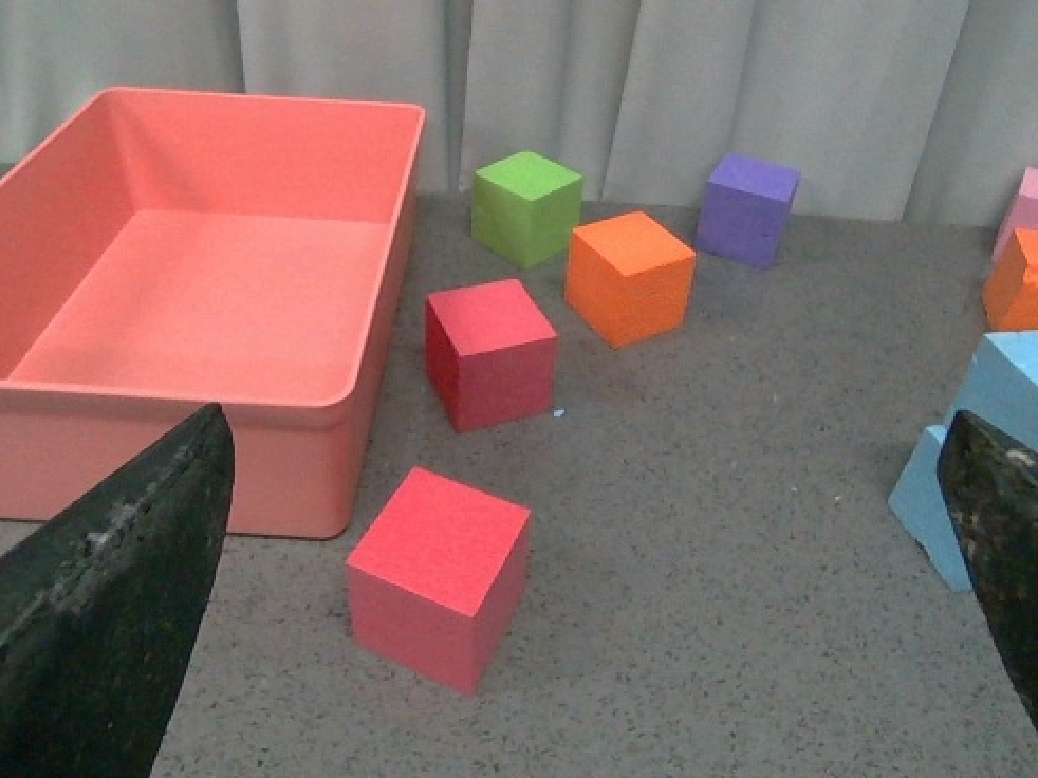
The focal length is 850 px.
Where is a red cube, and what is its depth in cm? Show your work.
Pixel: (440, 565)
Edges: (393, 661), (478, 491)
Apparent size = √((478 − 393)² + (661 − 491)²) = 190 px
Physical size ≈ 8.2 cm
Depth = focal length × physical size ÷ apparent size = 850 × 8.2 ÷ 190 = 36.7 cm
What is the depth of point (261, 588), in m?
0.404
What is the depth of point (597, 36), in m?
0.699
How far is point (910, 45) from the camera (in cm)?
65.9
